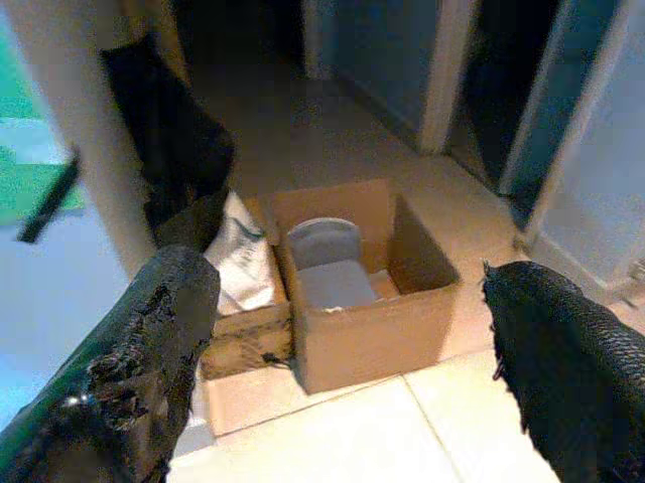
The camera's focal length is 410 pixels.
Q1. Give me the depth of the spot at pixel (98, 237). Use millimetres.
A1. about 452 mm

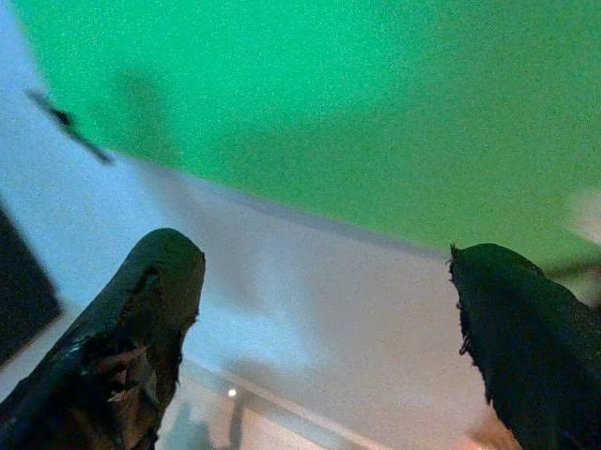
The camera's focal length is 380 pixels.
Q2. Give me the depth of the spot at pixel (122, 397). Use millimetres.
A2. about 64 mm

